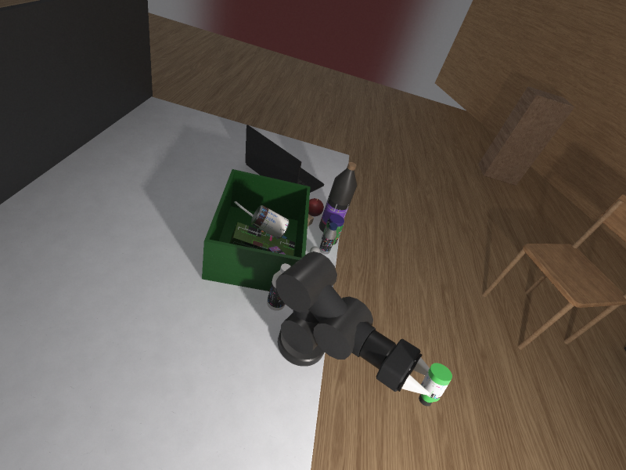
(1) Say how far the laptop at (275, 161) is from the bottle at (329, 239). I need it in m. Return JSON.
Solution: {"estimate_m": 0.44}
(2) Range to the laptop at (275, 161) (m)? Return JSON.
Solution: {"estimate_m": 1.52}
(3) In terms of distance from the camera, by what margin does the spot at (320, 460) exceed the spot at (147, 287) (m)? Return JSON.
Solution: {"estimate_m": 0.33}
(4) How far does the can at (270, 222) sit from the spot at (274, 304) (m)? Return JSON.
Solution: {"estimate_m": 0.26}
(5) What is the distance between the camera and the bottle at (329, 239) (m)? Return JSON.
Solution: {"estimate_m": 1.31}
